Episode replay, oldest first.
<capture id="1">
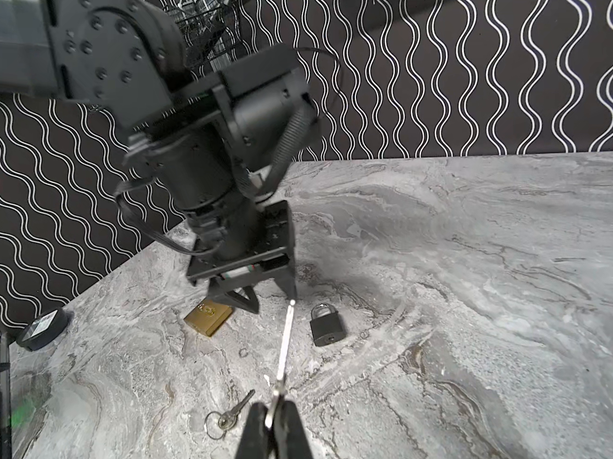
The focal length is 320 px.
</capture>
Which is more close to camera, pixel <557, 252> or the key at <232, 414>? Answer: key at <232, 414>
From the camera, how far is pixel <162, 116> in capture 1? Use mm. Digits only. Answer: 186
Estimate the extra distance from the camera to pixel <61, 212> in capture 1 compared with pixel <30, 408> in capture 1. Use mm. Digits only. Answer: 246
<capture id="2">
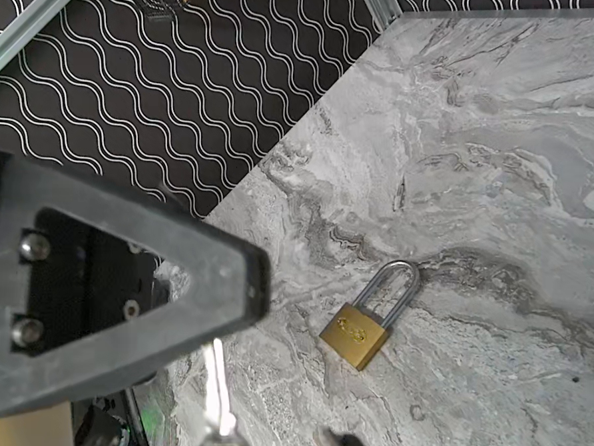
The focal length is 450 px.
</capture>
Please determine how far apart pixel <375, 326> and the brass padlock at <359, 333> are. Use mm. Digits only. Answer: 17
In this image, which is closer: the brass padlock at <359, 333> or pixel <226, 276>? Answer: pixel <226, 276>
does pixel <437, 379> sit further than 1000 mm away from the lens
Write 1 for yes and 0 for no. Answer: 0
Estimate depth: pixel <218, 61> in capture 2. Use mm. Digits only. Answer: 750
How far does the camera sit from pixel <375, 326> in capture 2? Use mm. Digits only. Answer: 456
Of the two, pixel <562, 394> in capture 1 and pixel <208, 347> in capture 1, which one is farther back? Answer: pixel <208, 347> in capture 1
